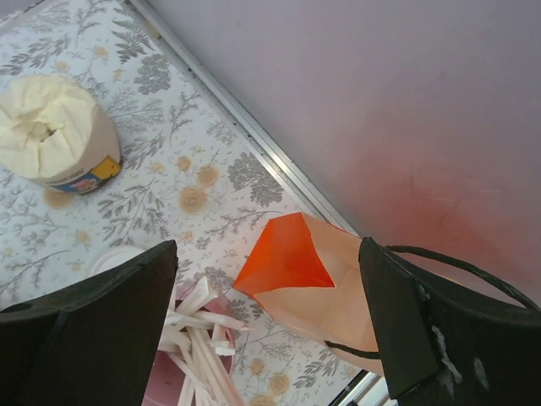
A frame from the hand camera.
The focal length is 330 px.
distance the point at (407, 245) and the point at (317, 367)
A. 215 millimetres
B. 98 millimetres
A.

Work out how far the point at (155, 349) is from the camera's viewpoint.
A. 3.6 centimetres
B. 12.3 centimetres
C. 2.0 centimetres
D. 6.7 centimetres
B.

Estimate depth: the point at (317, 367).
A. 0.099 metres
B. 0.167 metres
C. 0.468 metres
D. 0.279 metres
C.

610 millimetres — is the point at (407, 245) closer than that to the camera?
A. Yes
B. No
A.

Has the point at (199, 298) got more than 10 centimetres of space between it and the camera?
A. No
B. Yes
B.

